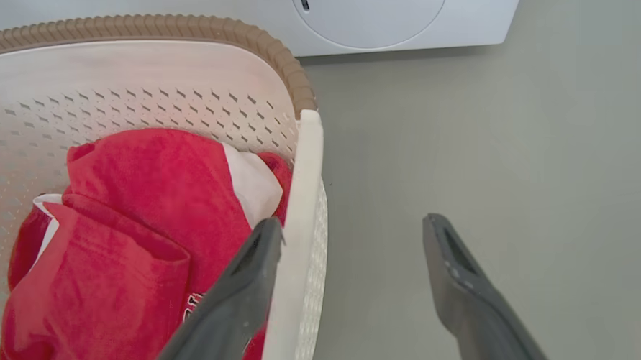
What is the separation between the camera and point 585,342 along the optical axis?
25.7 centimetres

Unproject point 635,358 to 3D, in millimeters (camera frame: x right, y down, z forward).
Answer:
(249, 141, 249)

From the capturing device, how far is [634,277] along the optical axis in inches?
10.38

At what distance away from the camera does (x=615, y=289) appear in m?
0.27

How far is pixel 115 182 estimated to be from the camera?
0.26 metres

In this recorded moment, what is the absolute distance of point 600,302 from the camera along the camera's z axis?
0.27 meters

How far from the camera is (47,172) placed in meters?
0.30

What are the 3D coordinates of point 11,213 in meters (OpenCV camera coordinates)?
(-0.242, 0.027, 0.287)

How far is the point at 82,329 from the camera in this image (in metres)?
0.23

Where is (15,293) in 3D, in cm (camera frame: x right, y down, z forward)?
(-20.5, 7.7, 24.3)

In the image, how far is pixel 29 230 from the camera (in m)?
0.28

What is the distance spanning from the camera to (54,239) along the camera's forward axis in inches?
9.80
